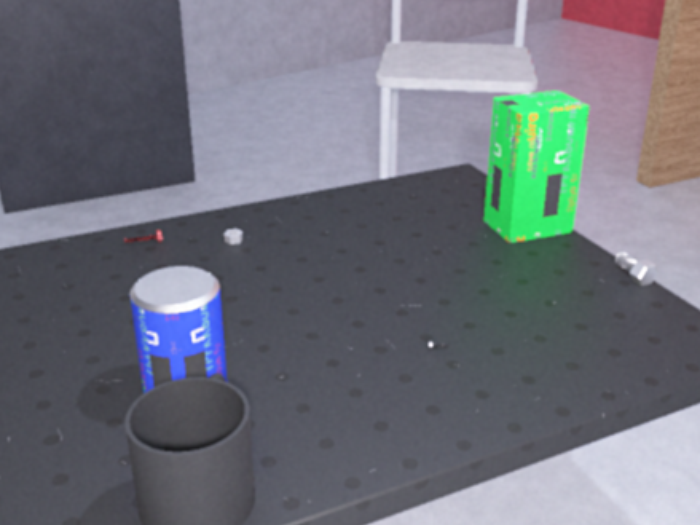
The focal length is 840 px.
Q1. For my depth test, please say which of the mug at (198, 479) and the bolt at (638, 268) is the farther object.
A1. the bolt

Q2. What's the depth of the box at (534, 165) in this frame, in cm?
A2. around 98.7 cm

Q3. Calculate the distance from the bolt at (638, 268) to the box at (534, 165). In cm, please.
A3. around 16.9 cm

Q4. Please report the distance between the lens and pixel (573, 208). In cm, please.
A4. around 103.6 cm

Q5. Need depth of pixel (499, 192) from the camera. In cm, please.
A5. around 102.8 cm

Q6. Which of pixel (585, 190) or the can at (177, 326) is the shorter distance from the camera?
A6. the can at (177, 326)

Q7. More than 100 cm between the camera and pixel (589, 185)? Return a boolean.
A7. true

